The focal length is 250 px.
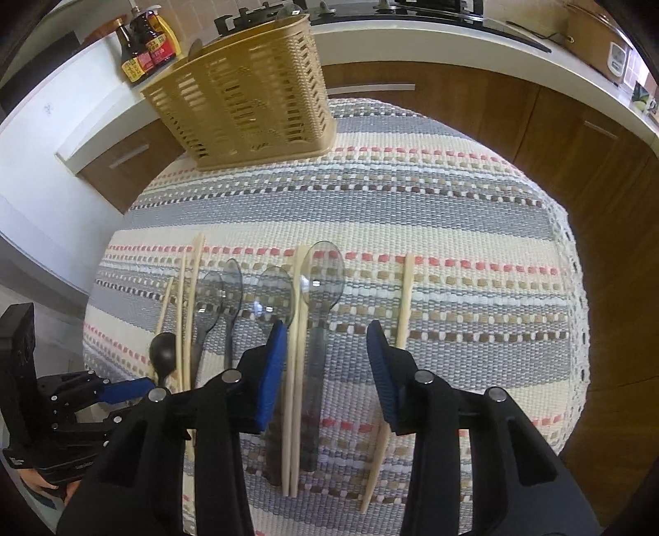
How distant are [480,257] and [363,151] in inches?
6.19

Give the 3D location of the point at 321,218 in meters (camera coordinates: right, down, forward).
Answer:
(-0.007, -0.044, 0.220)

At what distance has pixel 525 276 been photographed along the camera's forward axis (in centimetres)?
16.1

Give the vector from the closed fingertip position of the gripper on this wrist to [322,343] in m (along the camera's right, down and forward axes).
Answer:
(-0.005, 0.017, 0.046)

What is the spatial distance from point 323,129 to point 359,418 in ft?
0.86

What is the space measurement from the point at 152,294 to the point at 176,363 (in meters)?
0.09

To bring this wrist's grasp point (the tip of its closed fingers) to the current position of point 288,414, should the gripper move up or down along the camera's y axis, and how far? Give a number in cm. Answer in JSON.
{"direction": "down", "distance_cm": 6.6}

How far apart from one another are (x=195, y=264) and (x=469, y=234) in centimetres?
25.2

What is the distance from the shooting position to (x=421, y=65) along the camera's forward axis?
0.25 m

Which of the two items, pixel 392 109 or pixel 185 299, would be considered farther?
pixel 392 109

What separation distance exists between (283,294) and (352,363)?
0.07 meters

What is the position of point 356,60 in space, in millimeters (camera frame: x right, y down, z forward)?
(36, -270, 247)

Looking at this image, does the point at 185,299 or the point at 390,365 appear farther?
the point at 185,299

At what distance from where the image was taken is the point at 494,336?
15.1 cm

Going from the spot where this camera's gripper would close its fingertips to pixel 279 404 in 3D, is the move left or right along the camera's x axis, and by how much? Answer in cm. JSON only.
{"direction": "left", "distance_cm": 3.7}

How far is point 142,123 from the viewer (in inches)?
11.85

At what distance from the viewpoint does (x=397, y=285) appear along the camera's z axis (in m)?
0.18

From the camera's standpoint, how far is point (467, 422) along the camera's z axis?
61 mm

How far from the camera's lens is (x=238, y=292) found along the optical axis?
0.21 metres

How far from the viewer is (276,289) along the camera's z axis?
7.87 inches

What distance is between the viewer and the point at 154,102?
0.18 metres

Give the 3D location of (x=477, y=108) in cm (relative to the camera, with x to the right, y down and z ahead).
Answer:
(24.2, -26.1, 29.8)

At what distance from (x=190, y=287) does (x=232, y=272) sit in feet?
0.16

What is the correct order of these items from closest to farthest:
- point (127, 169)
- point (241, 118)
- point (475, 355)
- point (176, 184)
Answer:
1. point (475, 355)
2. point (241, 118)
3. point (176, 184)
4. point (127, 169)

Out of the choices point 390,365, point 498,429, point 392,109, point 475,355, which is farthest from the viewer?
point 392,109

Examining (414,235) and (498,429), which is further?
(414,235)

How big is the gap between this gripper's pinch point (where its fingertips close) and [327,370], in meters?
0.05
